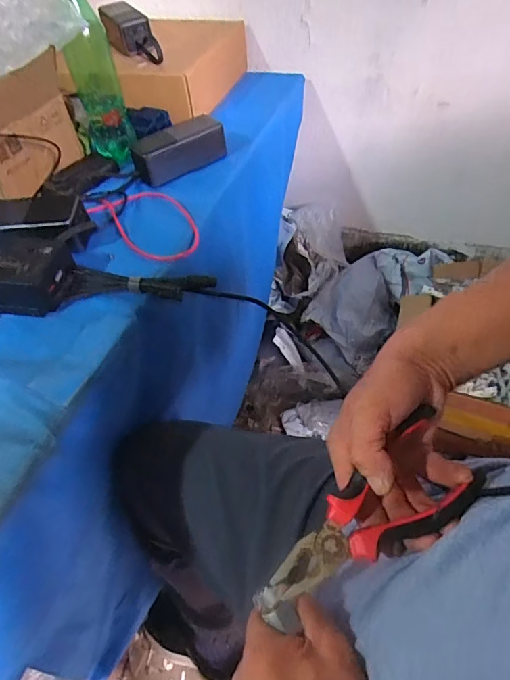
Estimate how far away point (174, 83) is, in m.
0.772
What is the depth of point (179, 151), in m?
0.630
